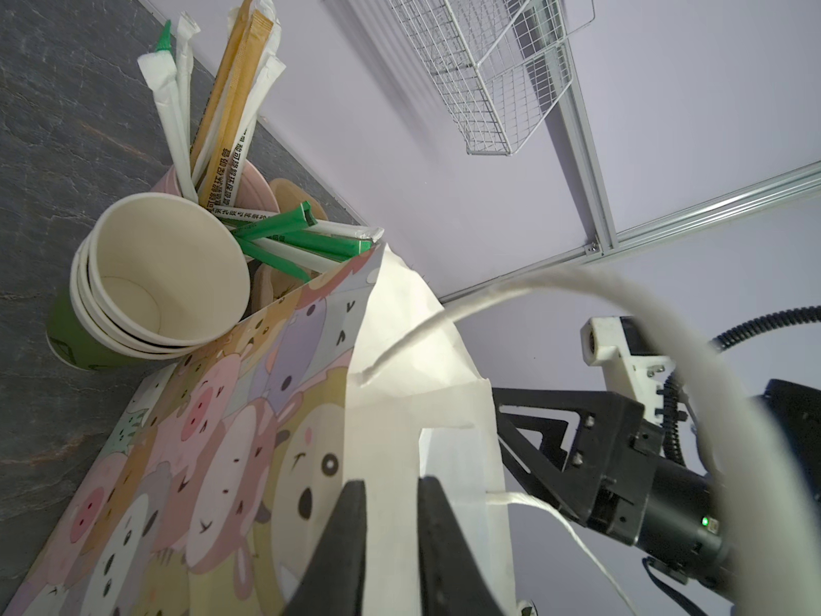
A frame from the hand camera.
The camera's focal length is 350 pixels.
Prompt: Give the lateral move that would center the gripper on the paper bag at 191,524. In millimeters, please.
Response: Probably 72 mm left.

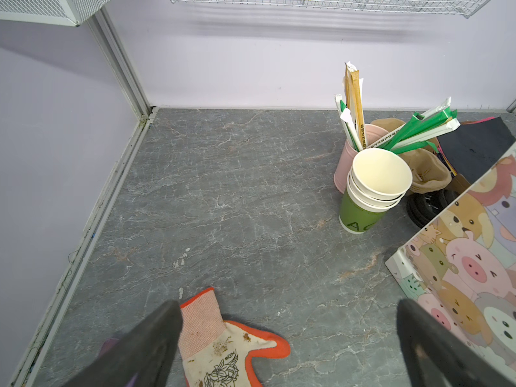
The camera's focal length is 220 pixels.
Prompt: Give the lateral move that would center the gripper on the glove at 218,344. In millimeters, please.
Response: Probably 88 mm left.

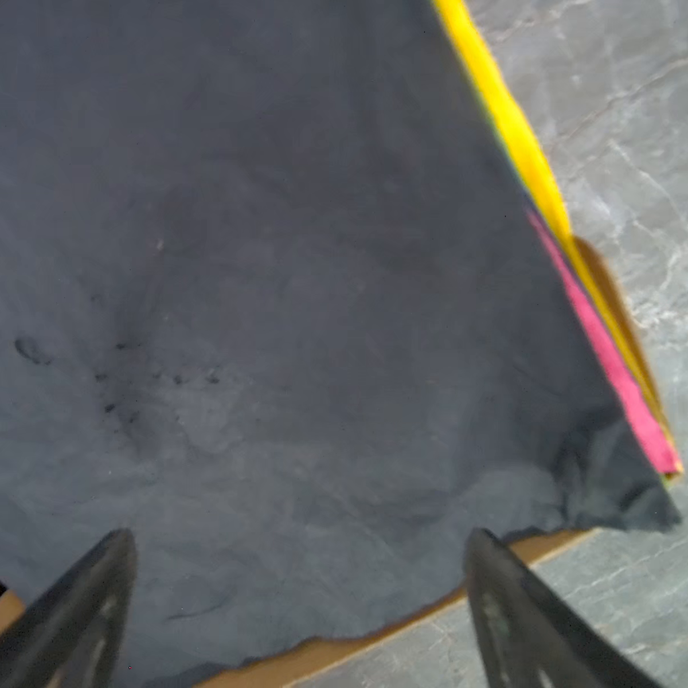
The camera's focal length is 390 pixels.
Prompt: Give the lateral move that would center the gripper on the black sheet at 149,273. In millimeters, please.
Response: Probably 37 mm left.

